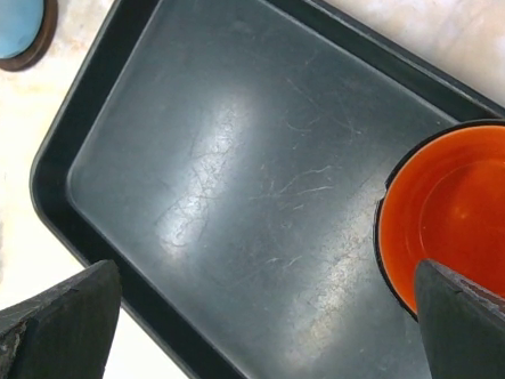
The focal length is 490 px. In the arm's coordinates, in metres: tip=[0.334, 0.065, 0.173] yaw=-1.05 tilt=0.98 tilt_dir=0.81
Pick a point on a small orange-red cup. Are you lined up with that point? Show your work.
Small orange-red cup: at (495, 207)
Going straight down, the gripper lands at: (376, 251)
Gap right in the picture ~ 0.066 m
Gap up in the picture ~ 0.025 m
Picture right, in the arm's axes = (cos(yaw), sin(yaw)) = (cos(-1.05), sin(-1.05)) = (0.498, -0.867)
Picture up, in the arm's axes = (-sin(yaw), cos(yaw)) = (0.867, 0.498)
Move = gap right * picture right + gap up * picture up = 0.066 * (0.498, -0.867) + 0.025 * (0.867, 0.498) = (0.055, -0.045) m
Goal = tip + move = (0.334, 0.065) + (0.055, -0.045) = (0.389, 0.020) m
Distance to move = sqrt(0.055**2 + (-0.045)**2) = 0.071 m
Lined up (within 0.02 m)? 0.071 >= 0.02, so no
